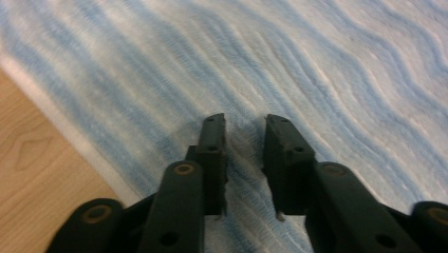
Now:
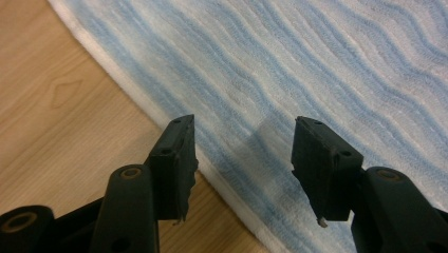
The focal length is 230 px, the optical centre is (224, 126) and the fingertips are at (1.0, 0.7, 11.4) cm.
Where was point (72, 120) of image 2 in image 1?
[39, 184]
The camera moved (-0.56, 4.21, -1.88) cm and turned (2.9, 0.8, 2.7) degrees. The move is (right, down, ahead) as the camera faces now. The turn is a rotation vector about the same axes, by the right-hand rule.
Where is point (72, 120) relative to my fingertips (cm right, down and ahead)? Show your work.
Match in image 1: (39, 184)
Lens distortion: small
Corrected for the turn = (39, 184) rotated by (-2.9, -0.8, -2.7) degrees = (34, 206)
Shift in y = 206 - 120 = 86 px
Pixels from centre = 206 - 126 = 80 px
Depth = (focal length * move down - pixels from centre * move ahead) / shift = (230 * 4.21 - 80 * (-1.88)) / 86 = (968.3 - (-150.4)) / 86 = 1118.7 / 86 = 13.0 cm
Right of the camera = (x - centre x) * depth / focal length = (72 - 224) * 13.0 / 230 = -8.6 cm
Down from the camera = (y - centre y) * depth / focal length = (120 - 126) * 13.0 / 230 = -0.3 cm
From the fingertips = (right, down, depth) - fingertips = (-8.6, -0.3, 13.0) - (1.0, 0.7, 11.4) = (-9.6, -1.0, 1.6) cm
Would closing now pinch that exact spot? no
